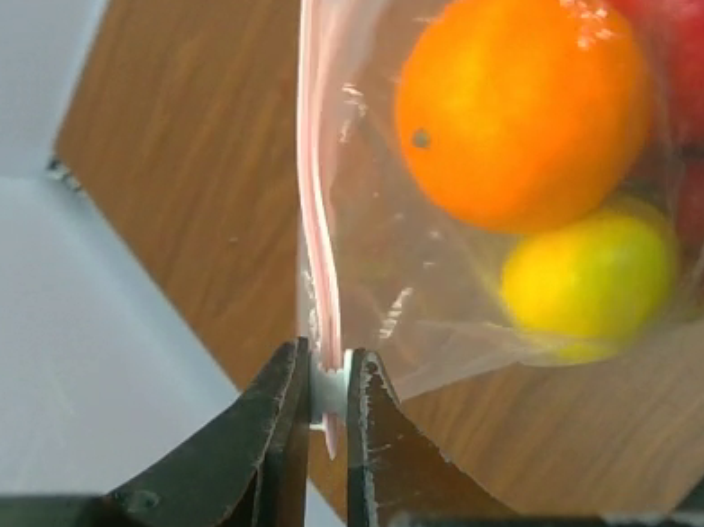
Point (58, 175) — depth, in millimetres? Answer in JSON.
Answer:
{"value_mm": 813}
How far away from the viewer does point (568, 276) sit, in millimetres? Answer in JSON.
Answer:
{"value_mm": 193}
Which of point (184, 117) and point (90, 90) is at the front, depth-wise? Answer in JSON.
Answer:
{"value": "point (184, 117)"}
Check if point (112, 38) is closer to camera than point (402, 432). Answer in JSON.
Answer:
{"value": false}
